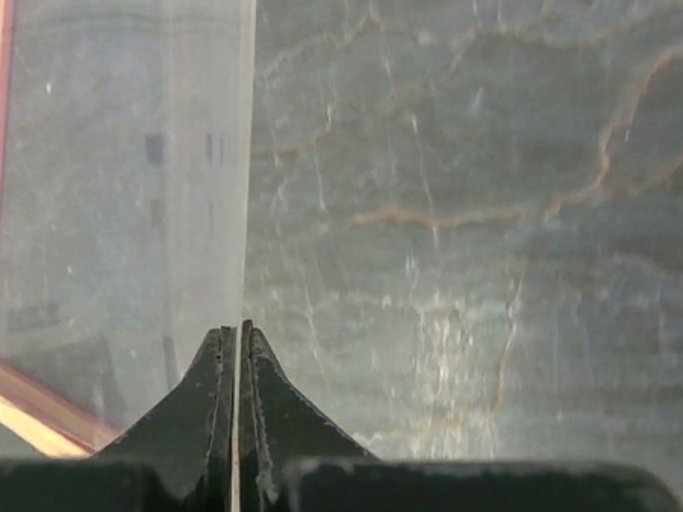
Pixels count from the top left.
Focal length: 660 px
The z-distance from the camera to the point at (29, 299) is 34 cm.
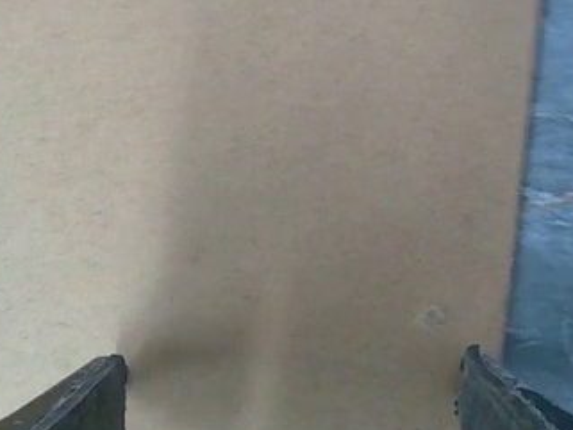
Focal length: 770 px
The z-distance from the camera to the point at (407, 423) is 15 cm.
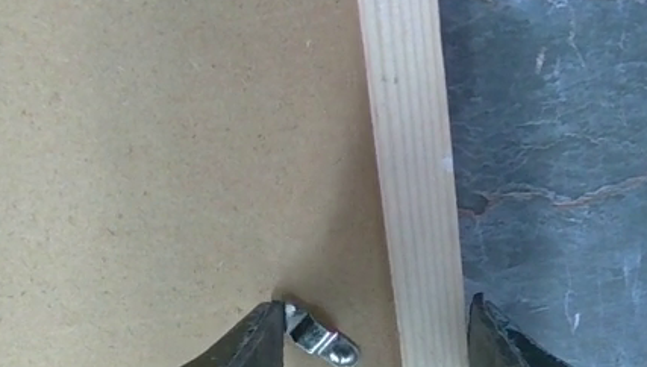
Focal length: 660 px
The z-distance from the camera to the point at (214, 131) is 15 cm.
